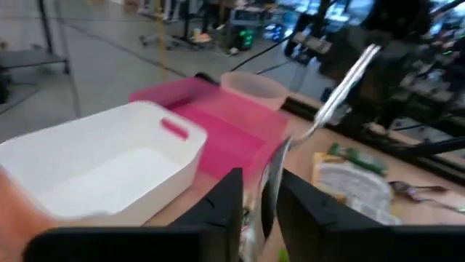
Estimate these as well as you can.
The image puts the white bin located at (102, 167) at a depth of 34.1 cm.
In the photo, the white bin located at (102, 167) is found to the left of the gripper.
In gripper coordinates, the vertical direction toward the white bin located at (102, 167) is down.
